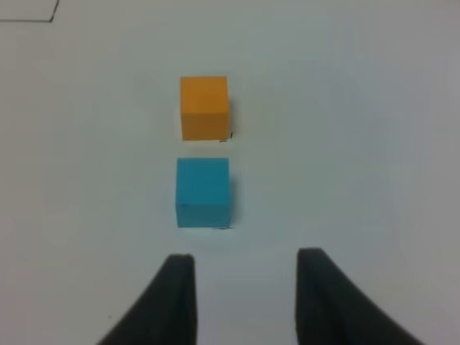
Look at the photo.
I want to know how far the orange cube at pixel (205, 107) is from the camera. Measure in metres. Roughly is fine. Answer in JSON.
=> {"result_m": 0.41}
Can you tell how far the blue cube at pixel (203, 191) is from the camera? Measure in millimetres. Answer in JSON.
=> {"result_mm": 366}
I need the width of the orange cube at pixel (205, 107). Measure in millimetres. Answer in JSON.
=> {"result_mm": 41}
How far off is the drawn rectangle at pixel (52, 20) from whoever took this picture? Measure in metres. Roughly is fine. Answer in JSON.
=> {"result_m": 0.52}
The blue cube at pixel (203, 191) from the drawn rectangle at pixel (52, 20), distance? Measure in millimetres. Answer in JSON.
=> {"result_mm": 283}
